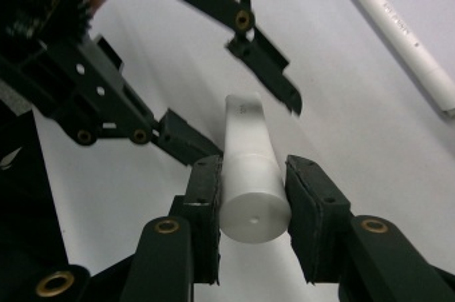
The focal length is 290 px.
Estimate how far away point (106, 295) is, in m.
0.061
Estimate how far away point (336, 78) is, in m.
0.189
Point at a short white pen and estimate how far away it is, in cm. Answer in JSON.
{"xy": [250, 194], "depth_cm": 7.7}
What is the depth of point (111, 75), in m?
0.116
